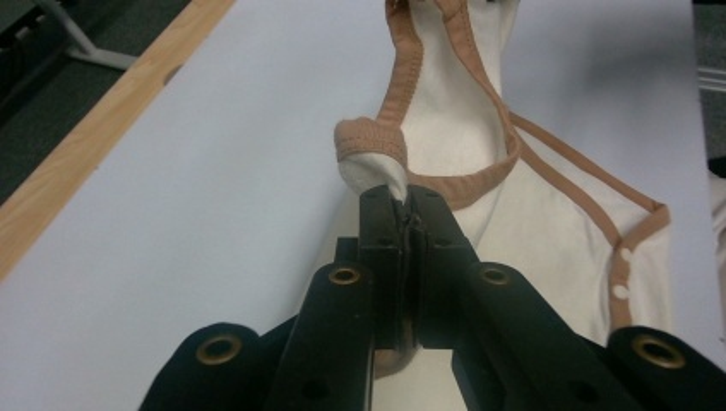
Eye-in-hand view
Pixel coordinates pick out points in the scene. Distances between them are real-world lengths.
The distance of the spot at pixel (555,83) from the spot at pixel (668,233) is about 15.7 centimeters.
The distance of the spot at pixel (233,144) from the spot at pixel (112,26) is about 192.1 centimeters.
The distance of the spot at pixel (202,76) from the spot at pixel (202,21) is about 15.0 centimeters.
From the lens, the spot at pixel (112,26) is about 173.7 centimeters away.
The distance from the camera to the spot at pixel (233,144) is 34.5 centimeters.
Along the camera's viewing axis, the spot at pixel (202,21) is 50.1 centimeters out.
